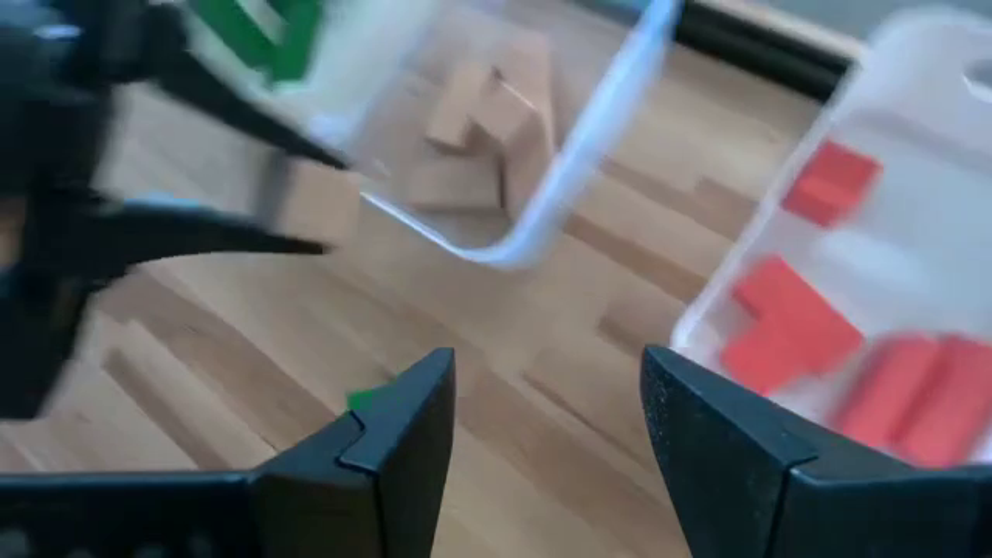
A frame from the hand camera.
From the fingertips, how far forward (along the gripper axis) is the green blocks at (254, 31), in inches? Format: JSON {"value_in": 12.4}
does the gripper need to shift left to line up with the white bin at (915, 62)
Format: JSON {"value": false}
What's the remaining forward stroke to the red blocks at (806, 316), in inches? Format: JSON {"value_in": 5.3}
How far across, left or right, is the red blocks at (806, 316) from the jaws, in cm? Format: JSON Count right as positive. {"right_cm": 14.1}
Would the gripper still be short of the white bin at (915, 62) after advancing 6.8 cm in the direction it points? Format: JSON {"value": true}
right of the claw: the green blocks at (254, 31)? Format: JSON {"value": false}
